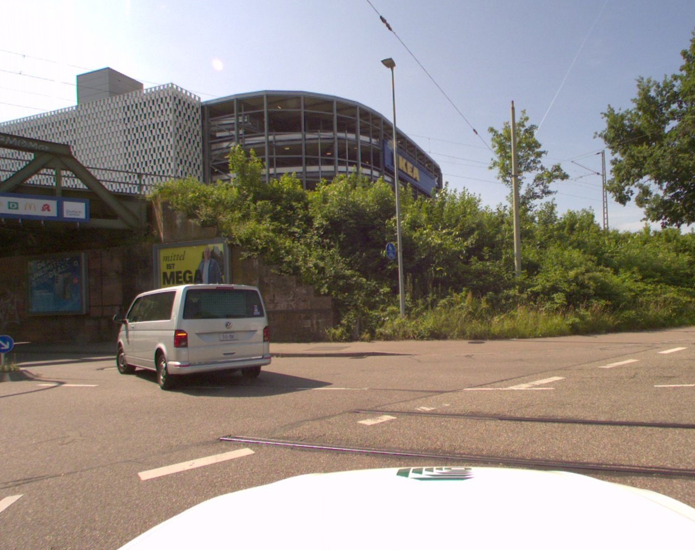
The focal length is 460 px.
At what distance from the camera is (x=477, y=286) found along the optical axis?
1781cm

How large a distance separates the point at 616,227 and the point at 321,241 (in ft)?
92.5

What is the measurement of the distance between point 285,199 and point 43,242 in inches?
523

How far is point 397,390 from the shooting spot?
7.70 meters

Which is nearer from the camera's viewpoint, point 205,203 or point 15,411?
point 15,411

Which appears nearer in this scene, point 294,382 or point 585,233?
point 294,382

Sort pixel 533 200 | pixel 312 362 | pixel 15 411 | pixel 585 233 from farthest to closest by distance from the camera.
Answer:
1. pixel 585 233
2. pixel 533 200
3. pixel 312 362
4. pixel 15 411

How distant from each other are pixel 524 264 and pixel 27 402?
17.0m

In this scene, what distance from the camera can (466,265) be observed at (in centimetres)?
2134

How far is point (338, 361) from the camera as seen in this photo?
12.7m

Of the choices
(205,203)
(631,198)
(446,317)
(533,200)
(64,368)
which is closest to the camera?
(64,368)

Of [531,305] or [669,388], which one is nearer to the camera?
[669,388]

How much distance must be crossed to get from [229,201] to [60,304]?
9.43 metres

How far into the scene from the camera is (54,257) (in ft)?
79.8

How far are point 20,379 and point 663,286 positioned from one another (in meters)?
25.7

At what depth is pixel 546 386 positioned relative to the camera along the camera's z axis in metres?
7.14

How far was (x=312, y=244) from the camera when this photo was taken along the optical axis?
21001 mm

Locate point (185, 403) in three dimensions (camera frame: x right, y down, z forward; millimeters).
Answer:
(-2538, 2071, 7997)

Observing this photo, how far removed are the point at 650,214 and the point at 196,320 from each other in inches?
1622

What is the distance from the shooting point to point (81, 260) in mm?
23353

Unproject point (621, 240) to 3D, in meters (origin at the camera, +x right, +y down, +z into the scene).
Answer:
(20.93, -2.69, 32.11)

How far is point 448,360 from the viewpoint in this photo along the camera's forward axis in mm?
11503

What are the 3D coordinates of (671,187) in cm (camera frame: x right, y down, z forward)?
(2693, -723, 3436)
